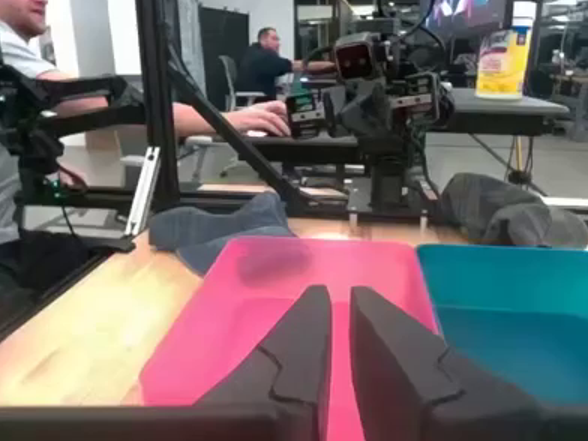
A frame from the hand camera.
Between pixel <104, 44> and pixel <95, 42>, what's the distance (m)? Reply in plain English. Close to 0.077 meters.
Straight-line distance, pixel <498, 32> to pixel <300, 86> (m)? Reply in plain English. The distance is about 0.547 meters.
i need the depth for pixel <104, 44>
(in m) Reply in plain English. Pixel <104, 44> sits about 4.232 meters away.
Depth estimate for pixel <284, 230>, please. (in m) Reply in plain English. The depth is 0.633 meters.
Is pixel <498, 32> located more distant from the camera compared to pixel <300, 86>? Yes.
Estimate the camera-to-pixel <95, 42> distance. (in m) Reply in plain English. Approximately 4.182 meters.
